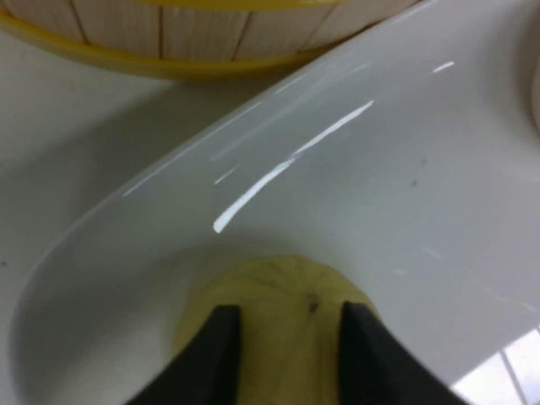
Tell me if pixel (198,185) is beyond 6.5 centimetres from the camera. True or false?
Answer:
true
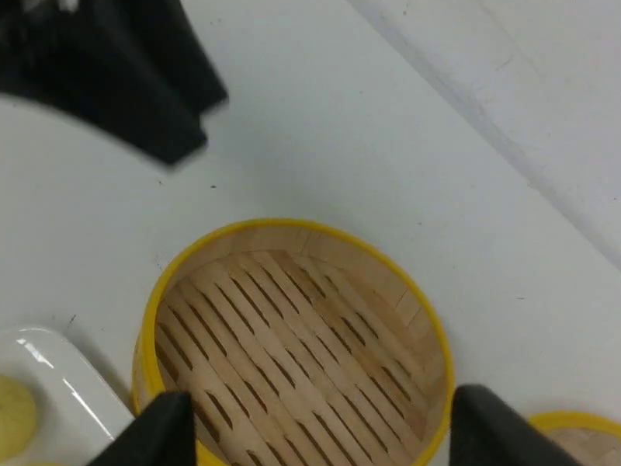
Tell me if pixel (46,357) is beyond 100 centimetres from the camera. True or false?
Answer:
false
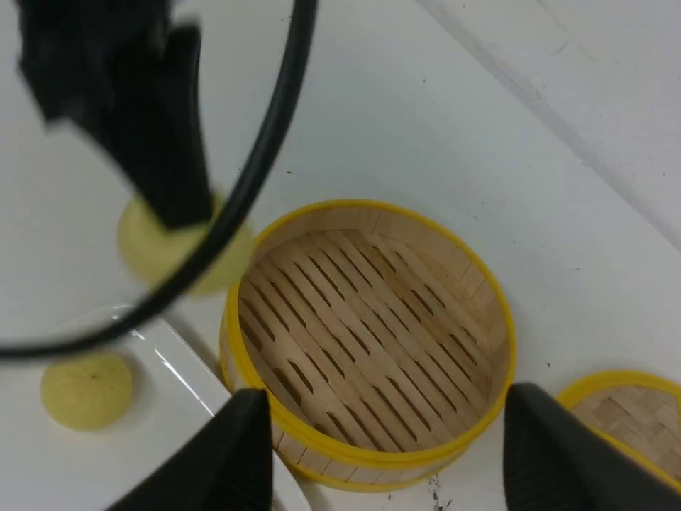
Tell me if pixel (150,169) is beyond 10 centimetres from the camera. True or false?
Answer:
true
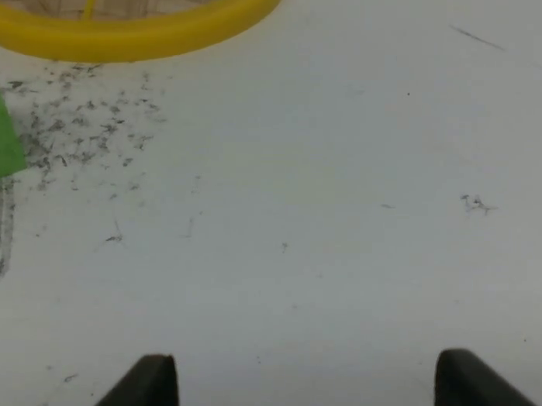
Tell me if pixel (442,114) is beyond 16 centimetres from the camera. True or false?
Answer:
true
